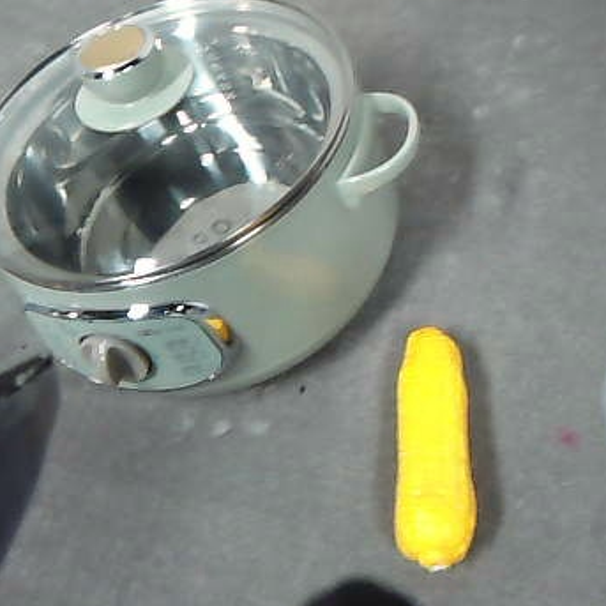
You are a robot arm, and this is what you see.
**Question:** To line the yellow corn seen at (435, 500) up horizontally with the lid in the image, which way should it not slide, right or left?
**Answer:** right

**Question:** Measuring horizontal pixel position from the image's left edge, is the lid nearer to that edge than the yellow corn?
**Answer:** yes

